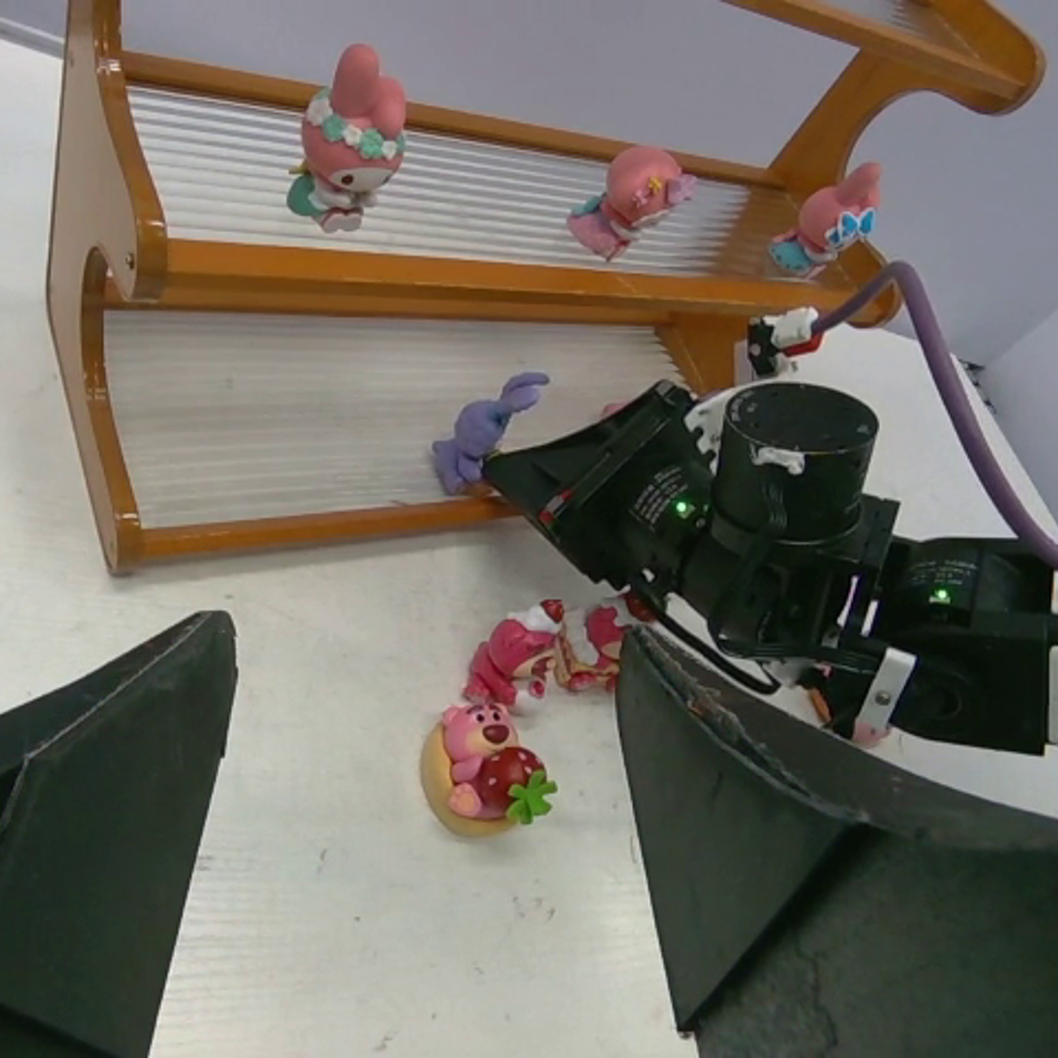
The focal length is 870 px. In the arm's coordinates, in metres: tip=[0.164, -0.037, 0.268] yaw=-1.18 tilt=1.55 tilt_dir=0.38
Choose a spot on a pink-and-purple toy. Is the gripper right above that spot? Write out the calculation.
Pink-and-purple toy: at (351, 133)
Where the gripper would land: (176, 950)
Offset right in the picture ≈ -0.019 m, ignoring height (the point only appears right of the landing spot because of the viewpoint)
Offset up in the picture ≈ 0.253 m
Picture right, in the arm's axes = (cos(yaw), sin(yaw)) = (cos(-1.18), sin(-1.18)) = (0.381, -0.925)
Picture up, in the arm's axes = (-sin(yaw), cos(yaw)) = (0.925, 0.381)
Move = offset right × picture right + offset up × picture up = -0.019 × (0.381, -0.925) + 0.253 × (0.925, 0.381) = (0.227, 0.114) m
New position = tip + move = (0.164, -0.037) + (0.227, 0.114) = (0.391, 0.077) m
Distance to move = √(0.227² + 0.114²) = 0.254 m
Lined up (within 0.02 m)? 0.254 ≥ 0.02, so no
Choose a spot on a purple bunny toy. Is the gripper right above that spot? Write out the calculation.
Purple bunny toy: at (479, 430)
Where the gripper would land: (176, 950)
Offset right in the picture ≈ 0.108 m
Offset up in the picture ≈ 0.282 m
Picture right, in the arm's axes = (cos(yaw), sin(yaw)) = (cos(-1.18), sin(-1.18)) = (0.381, -0.925)
Picture up, in the arm's axes = (-sin(yaw), cos(yaw)) = (0.925, 0.381)
Move = offset right × picture right + offset up × picture up = 0.108 × (0.381, -0.925) + 0.282 × (0.925, 0.381) = (0.302, 0.008) m
New position = tip + move = (0.164, -0.037) + (0.302, 0.008) = (0.466, -0.029) m
Distance to move = √(0.302² + 0.008²) = 0.302 m
Lined up (within 0.02 m)? 0.302 ≥ 0.02, so no
